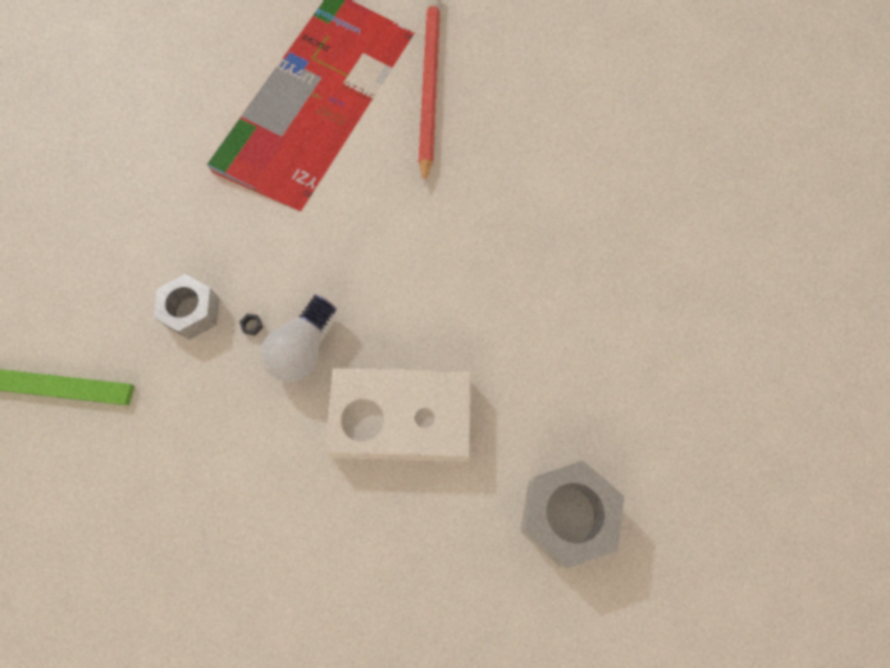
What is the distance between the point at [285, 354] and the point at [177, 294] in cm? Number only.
7
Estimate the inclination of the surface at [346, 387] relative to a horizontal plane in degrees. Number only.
0
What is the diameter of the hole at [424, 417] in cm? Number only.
1
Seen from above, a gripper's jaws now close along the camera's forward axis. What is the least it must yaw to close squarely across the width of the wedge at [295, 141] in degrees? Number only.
64
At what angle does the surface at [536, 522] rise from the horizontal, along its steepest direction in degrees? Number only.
1
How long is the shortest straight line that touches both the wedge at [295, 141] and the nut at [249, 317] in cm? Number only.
6
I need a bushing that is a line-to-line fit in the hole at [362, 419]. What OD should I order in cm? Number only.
2
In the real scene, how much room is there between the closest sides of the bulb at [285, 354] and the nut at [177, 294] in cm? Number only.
3
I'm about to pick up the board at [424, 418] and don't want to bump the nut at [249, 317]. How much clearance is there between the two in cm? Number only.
5
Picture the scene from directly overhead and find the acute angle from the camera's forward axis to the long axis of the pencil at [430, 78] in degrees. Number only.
3
